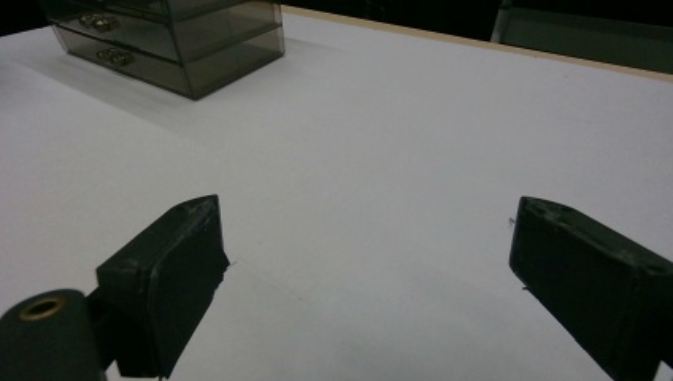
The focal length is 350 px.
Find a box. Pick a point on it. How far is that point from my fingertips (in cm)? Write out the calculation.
Where the fingertips would meet: pixel (363, 210), depth: about 11.2 cm
Box: pixel (170, 35), depth: about 28.2 cm
Ahead = object depth - fingertip depth = 28.2 - 11.2 = 17.0 cm
Right of the fingertips: about -14.5 cm
Down from the fingertips: about -13.4 cm
Straight-line distance = sqrt(ahead^2 + right^2 + down^2) = sqrt(17.0^2 + (-14.5)^2 + (-13.4)^2) = 26.1 cm
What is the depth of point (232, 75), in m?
0.34
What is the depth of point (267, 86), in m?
0.34
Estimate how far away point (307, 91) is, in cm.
33.0
